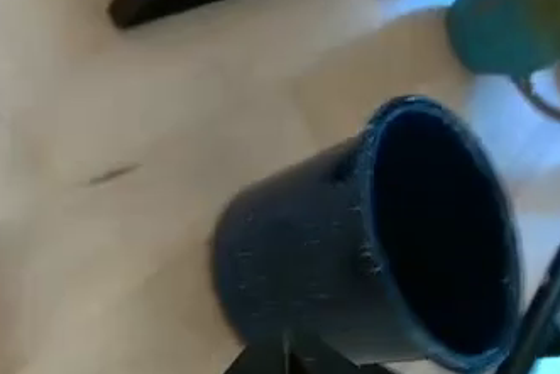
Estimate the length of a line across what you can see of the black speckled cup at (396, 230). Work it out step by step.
True span: about 12.7 cm
Opposite edges: (223, 211), (516, 244)
Span in the image = sqrt((516 - 223)^2 + (244 - 211)^2) = 295 px
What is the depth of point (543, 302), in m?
0.432
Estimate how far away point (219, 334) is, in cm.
23.9
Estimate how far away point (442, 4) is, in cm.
43.5
